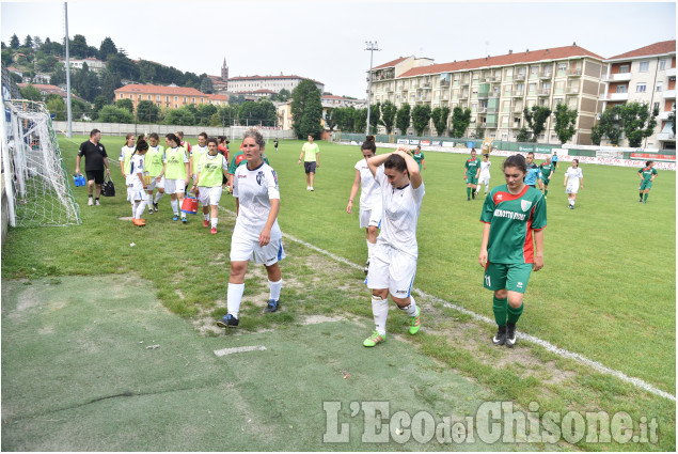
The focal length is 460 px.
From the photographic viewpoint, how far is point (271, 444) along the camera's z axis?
315 cm

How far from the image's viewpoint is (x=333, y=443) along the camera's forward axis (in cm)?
324

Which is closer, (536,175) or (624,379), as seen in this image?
(624,379)

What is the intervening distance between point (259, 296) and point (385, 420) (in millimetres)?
3163

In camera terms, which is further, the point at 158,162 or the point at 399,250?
the point at 158,162

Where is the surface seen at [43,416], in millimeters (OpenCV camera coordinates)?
(-2162, 1381, 3346)

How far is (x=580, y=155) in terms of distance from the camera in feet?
155

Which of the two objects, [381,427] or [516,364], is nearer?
[381,427]

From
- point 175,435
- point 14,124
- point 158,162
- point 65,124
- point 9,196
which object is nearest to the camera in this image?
point 175,435

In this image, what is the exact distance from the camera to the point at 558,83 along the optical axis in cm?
7131

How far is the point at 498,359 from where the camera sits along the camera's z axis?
15.4 ft

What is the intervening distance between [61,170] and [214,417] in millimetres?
11783

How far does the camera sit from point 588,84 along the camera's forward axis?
69.2 m

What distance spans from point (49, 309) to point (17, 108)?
1244 centimetres

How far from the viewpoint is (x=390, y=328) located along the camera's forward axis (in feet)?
17.8

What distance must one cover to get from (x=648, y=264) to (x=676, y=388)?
19.9 feet

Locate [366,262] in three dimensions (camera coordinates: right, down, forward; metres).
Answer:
(0.49, 0.62, 8.01)

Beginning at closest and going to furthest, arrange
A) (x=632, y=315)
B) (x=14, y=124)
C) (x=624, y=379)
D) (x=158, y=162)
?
(x=624, y=379), (x=632, y=315), (x=158, y=162), (x=14, y=124)

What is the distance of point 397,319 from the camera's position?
568 centimetres

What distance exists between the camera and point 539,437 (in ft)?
11.3

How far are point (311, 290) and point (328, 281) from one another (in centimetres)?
51

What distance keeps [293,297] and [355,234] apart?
14.9 feet

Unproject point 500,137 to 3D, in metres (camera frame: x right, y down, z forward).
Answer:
(27.63, -15.37, 78.44)
